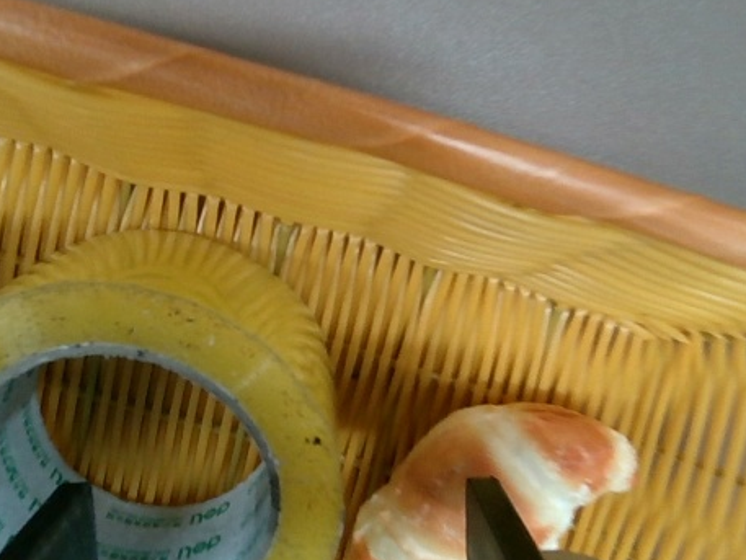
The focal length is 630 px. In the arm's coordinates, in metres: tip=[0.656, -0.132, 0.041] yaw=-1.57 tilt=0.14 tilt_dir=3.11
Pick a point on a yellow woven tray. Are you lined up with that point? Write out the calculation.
Yellow woven tray: at (484, 257)
Where the gripper would land: (282, 488)
Error right in the image ≈ 0.052 m
Error up in the image ≈ 0.059 m
Image right, in the arm's axes = (cos(yaw), sin(yaw)) = (cos(-1.57), sin(-1.57)) = (0.001, -1.000)
Image up, in the arm's axes = (-sin(yaw), cos(yaw)) = (1.000, 0.001)
Move = error right × image right + error up × image up = 0.052 × (0.001, -1.000) + 0.059 × (1.000, 0.001) = (0.059, -0.052) m
New position = tip + move = (0.656, -0.132) + (0.059, -0.052) = (0.715, -0.184) m
Length of the move = √(0.059² + (-0.052)²) = 0.079 m
Lined up (within 0.02 m)? 0.079 ≥ 0.02, so no
